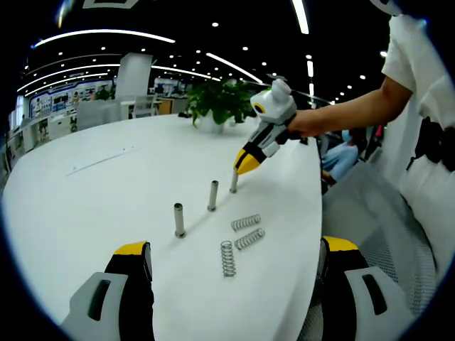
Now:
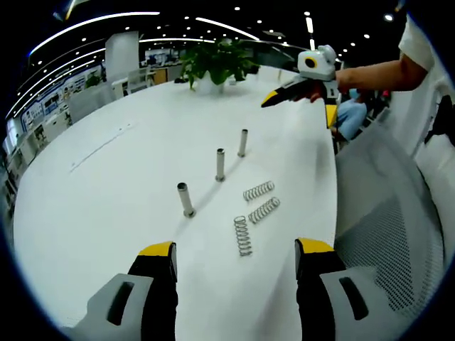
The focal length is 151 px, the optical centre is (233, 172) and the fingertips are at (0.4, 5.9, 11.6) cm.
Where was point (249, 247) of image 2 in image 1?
[233, 269]
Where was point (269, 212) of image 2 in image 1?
[254, 241]
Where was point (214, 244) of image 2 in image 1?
[200, 263]
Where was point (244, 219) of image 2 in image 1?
[231, 244]
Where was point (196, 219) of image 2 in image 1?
[186, 241]
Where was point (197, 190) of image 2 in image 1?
[190, 215]
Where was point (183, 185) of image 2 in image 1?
[179, 205]
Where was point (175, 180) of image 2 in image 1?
[171, 203]
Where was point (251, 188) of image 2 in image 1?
[239, 219]
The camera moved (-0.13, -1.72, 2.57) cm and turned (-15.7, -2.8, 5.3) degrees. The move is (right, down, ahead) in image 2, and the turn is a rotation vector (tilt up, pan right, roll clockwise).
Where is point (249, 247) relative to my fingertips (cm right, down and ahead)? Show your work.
Same point in image 1: (233, 269)
Lens distortion: too large to triangulate
Depth by eye ≈ 17.4 cm
Right of the camera ≈ 2.0 cm
Down from the camera ≈ 9.5 cm
Offset = (right, down, depth) − fingertips = (2.0, 9.5, 17.4) − (0.4, 5.9, 11.6) = (1.6, 3.6, 5.8) cm
Is that point where the fingertips would close? no
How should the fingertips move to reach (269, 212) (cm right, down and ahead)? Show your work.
Same point in image 1: (254, 241)
Lens distortion: too large to triangulate
Depth by eye ≈ 21.5 cm
Right of the camera ≈ 5.4 cm
Down from the camera ≈ 6.0 cm
Offset = (right, down, depth) − fingertips = (5.4, 6.0, 21.5) − (0.4, 5.9, 11.6) = (5.0, 0.1, 9.9) cm
Is that point where the fingertips would close? no
